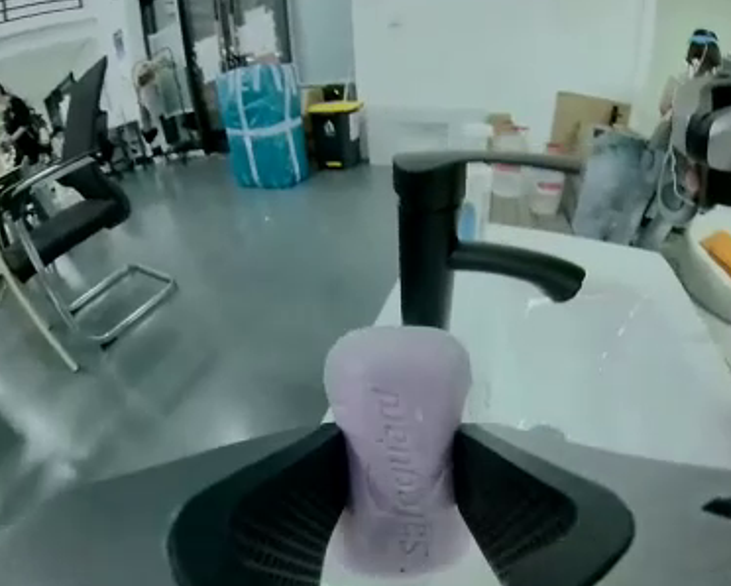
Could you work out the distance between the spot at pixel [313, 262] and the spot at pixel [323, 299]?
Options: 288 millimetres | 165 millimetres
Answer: 288 millimetres
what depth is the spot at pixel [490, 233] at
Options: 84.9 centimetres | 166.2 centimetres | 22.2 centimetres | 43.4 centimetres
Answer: 43.4 centimetres
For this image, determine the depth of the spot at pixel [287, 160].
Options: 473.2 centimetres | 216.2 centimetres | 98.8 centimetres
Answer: 216.2 centimetres
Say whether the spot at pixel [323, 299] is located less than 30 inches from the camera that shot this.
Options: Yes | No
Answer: No
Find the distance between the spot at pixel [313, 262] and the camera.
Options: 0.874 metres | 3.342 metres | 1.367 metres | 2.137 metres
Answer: 1.367 metres
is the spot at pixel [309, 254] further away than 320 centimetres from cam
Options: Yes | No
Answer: No
